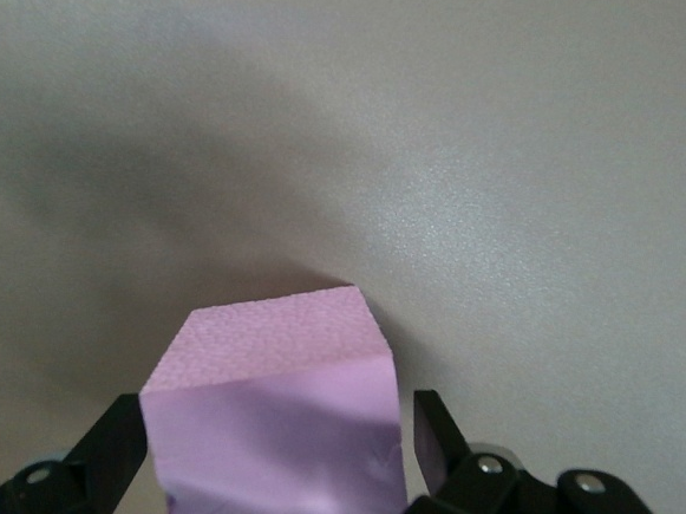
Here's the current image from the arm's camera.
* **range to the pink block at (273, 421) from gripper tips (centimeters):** 6.4
